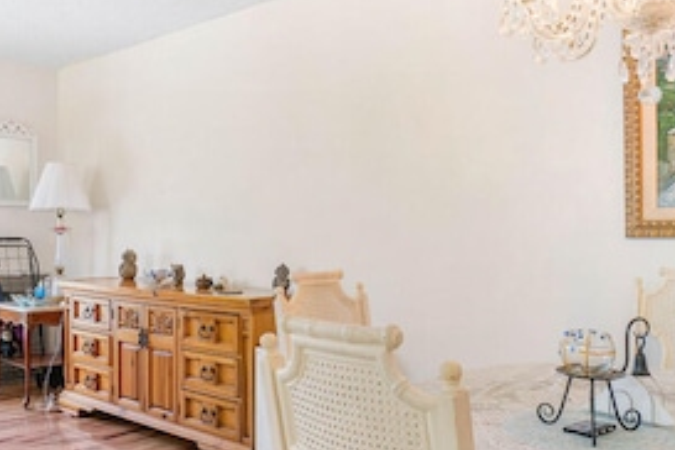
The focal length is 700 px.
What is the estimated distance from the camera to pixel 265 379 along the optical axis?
1.29 metres

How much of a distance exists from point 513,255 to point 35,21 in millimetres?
3333

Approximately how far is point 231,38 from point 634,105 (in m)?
2.47

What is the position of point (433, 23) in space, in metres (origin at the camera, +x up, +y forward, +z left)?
(0.94, 3.36, -0.44)

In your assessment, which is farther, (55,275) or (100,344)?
(55,275)

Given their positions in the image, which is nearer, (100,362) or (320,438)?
(320,438)

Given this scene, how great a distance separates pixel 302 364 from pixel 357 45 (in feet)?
8.98

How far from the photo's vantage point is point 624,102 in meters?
2.77

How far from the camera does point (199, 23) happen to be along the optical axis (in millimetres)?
4513

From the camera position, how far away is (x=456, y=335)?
324 cm

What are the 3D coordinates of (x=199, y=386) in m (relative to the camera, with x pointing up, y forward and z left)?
(-0.87, 3.67, 0.75)

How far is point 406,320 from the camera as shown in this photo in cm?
341

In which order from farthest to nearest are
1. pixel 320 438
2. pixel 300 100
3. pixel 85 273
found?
pixel 85 273, pixel 300 100, pixel 320 438

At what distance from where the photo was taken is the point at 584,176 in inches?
114

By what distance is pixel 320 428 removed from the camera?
1.19 metres

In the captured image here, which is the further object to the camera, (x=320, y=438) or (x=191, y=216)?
(x=191, y=216)

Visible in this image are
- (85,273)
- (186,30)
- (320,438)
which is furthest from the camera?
(85,273)

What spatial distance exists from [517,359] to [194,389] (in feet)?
5.60

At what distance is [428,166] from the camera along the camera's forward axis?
11.0 ft

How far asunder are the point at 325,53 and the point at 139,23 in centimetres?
144

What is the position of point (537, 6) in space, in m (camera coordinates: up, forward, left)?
(0.62, 2.06, -0.56)

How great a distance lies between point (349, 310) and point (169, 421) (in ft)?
5.82

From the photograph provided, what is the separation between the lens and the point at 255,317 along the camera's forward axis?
348 centimetres
